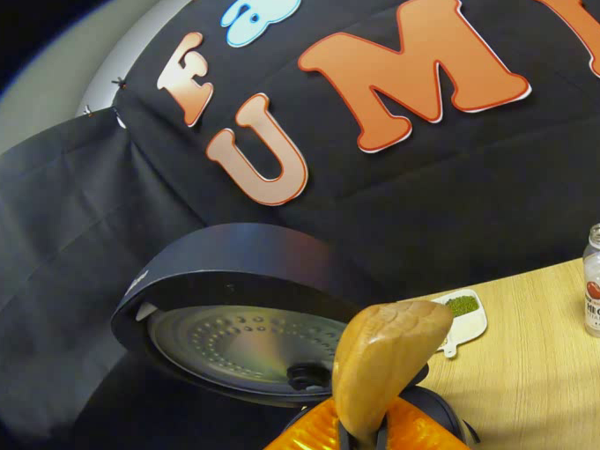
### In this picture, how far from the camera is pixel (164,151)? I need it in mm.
The camera is separated from pixel (164,151) by 761 mm.

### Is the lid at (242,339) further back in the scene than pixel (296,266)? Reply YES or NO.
YES

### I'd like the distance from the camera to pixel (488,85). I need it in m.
Pixel (488,85) appears at a camera distance of 0.354 m.

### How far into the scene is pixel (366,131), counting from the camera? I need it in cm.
Pixel (366,131) has a depth from the camera of 52.6 cm.

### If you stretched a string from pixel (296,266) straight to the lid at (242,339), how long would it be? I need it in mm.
distance from pixel (296,266) to the lid at (242,339) is roughly 106 mm

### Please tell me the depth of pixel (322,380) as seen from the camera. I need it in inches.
The distance from the camera to pixel (322,380) is 8.1 in.

